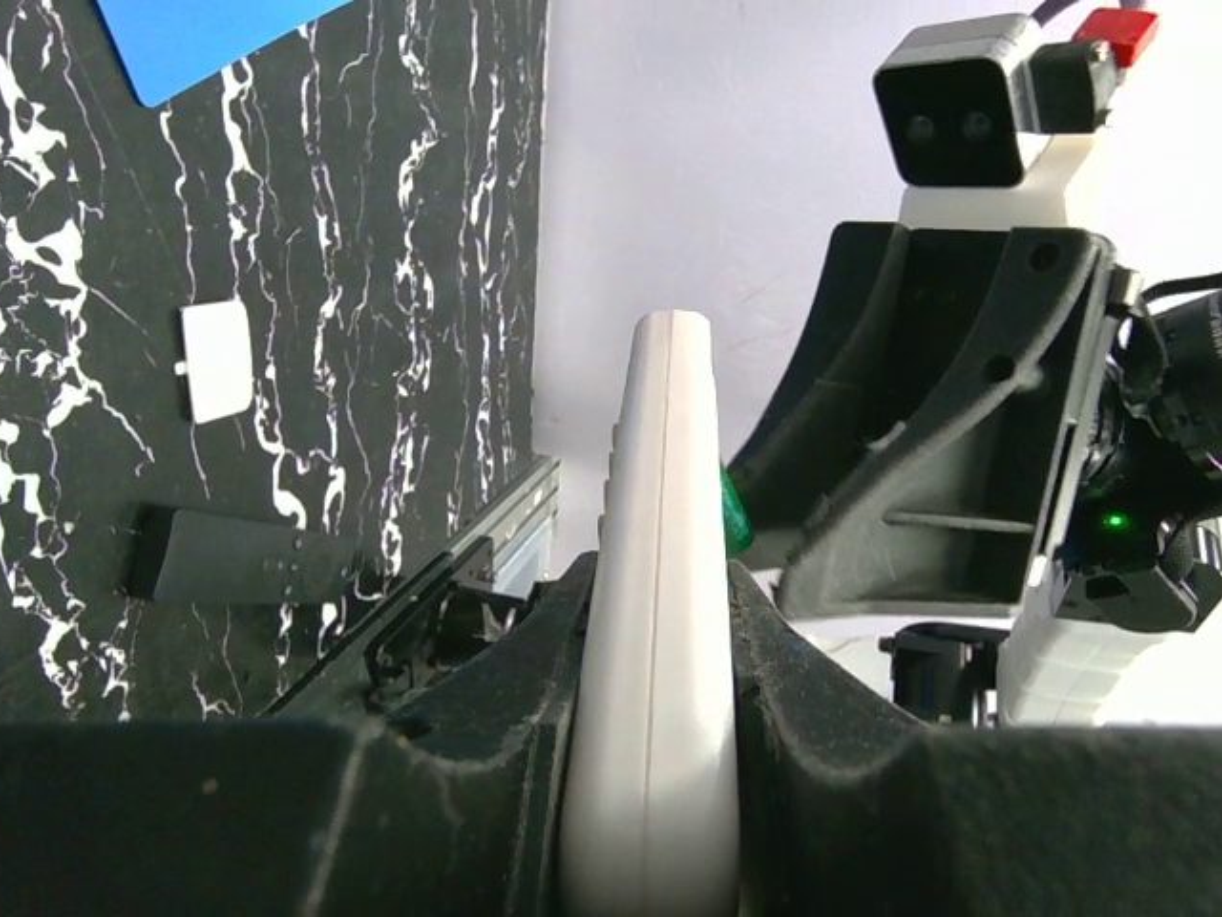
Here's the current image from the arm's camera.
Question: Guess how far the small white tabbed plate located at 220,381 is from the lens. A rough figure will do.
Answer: About 35 centimetres.

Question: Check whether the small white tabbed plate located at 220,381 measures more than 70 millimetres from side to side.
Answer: No.

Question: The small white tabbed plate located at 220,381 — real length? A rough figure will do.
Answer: About 5 centimetres.

